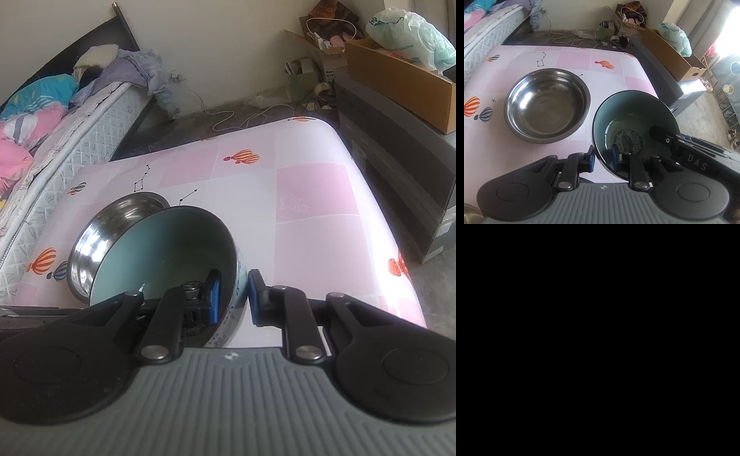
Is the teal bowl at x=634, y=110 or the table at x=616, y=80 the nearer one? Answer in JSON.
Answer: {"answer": "teal bowl"}
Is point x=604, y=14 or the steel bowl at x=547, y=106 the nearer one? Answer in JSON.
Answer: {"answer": "steel bowl at x=547, y=106"}
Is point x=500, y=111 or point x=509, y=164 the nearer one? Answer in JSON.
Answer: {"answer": "point x=509, y=164"}
